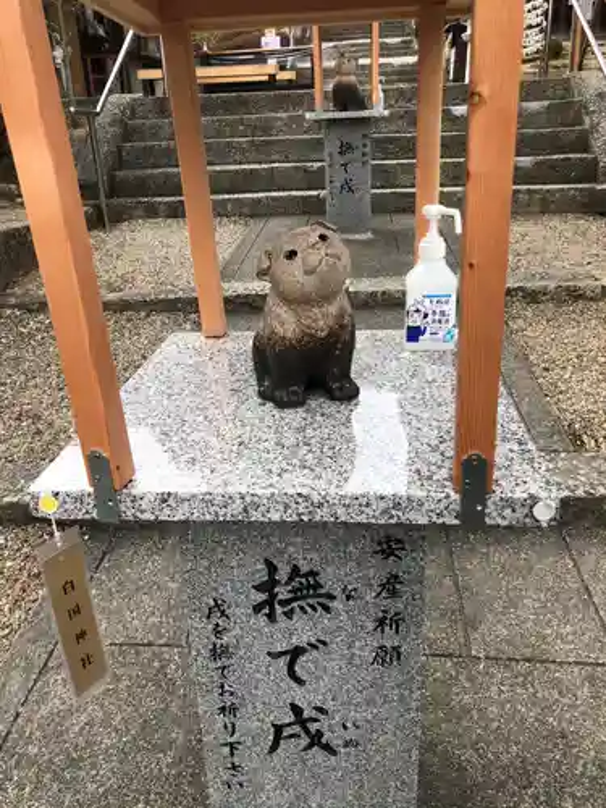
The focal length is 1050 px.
Query: how long the hand sanitizer bottle at pixel x=432, y=290 is? Reply in plain English.
Result: close to 21 cm
Query: Give an estimate of the overall length of the string on tag at pixel x=50, y=513. Reply in plain English.
Result: Around 6 cm, longest side.
Query: How long is the wooden tag at pixel x=73, y=610, measured along its longest visible side? Reply in plain English.
Result: I'd guess 17 cm.
